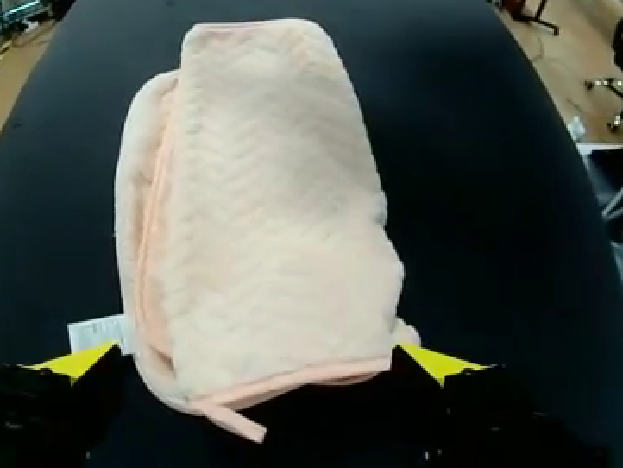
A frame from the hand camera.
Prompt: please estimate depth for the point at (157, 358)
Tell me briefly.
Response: Roughly 21.4 cm.

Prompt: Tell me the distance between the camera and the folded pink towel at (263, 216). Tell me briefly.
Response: About 24.1 cm.

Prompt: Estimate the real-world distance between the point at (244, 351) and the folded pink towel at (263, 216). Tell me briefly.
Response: I'd say 9.1 cm.

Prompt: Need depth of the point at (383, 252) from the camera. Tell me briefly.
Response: 22.3 cm, roughly.

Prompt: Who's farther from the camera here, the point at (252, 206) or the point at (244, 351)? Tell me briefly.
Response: the point at (252, 206)

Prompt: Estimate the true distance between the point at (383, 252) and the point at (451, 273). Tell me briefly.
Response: Somewhere around 8.1 cm.

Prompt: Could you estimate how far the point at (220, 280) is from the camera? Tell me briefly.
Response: The depth is 21.8 cm.

